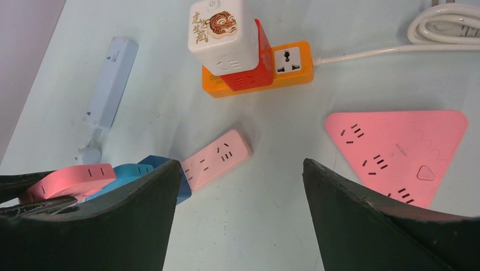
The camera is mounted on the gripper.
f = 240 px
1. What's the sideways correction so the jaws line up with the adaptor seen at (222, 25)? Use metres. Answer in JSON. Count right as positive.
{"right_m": -0.017}
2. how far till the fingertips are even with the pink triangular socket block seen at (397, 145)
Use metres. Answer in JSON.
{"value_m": 0.076}
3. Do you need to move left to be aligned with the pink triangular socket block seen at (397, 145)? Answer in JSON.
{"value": false}
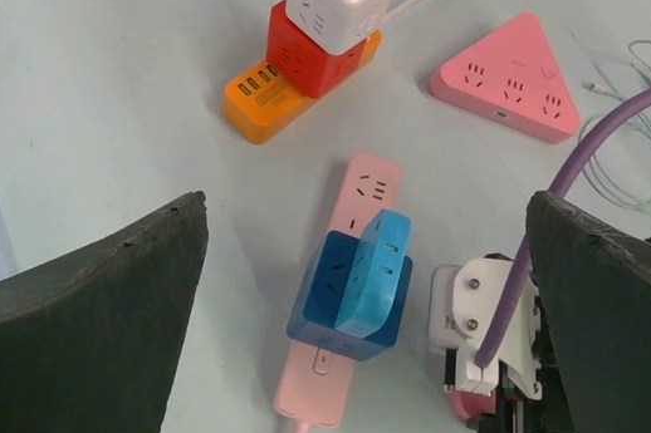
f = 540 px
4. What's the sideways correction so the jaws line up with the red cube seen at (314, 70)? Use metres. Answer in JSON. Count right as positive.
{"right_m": -0.042}
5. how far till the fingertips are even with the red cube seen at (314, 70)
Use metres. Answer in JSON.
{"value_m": 0.226}
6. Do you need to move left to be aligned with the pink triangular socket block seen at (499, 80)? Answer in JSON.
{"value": false}
